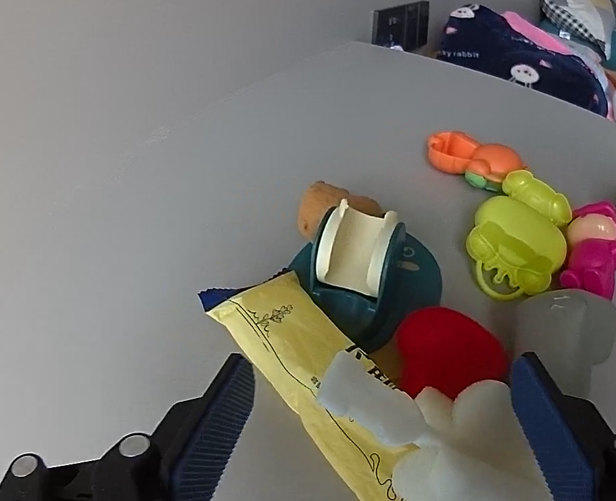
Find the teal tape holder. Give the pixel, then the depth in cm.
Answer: (363,266), 16.5 centimeters
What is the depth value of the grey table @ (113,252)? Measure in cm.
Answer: 23.5
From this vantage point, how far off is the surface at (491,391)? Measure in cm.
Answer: 10.7
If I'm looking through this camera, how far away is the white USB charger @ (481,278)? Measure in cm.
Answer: Not found.
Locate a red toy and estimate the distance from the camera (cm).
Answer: (451,354), 15.1 centimeters
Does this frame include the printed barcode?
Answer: No.
